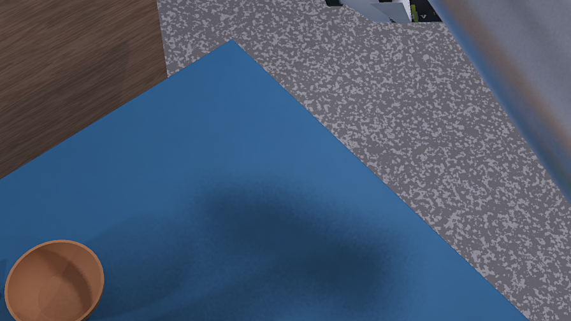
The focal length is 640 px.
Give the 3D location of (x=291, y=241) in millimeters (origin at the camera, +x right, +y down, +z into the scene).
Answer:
(7, 97, 767)

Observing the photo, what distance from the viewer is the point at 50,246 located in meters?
0.704

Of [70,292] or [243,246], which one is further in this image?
[243,246]

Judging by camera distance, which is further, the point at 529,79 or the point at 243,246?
the point at 243,246

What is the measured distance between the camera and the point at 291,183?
808 millimetres

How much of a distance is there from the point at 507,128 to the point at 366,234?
1.178 meters

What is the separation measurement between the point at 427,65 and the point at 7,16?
4.276 feet

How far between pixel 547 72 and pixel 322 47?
1.733m

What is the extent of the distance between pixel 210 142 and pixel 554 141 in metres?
0.642

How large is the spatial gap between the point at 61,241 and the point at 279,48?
4.264 ft

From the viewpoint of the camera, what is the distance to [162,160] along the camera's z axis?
2.664 feet

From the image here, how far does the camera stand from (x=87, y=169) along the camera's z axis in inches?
31.40

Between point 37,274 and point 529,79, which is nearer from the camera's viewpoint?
point 529,79

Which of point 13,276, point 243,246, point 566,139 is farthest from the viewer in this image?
point 243,246

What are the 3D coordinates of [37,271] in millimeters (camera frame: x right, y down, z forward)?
(-276, 123, 710)

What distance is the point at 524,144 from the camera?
5.869 feet

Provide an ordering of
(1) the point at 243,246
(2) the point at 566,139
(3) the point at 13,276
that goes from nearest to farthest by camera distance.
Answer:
(2) the point at 566,139 → (3) the point at 13,276 → (1) the point at 243,246

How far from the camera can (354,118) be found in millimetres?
1796

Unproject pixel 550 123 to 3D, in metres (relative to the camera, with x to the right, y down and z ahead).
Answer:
(0.090, -0.013, 0.217)

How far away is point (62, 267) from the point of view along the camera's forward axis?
722 mm

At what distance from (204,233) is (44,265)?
18.2 centimetres

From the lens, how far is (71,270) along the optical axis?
72.3cm

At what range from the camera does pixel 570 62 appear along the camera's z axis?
21.2 centimetres
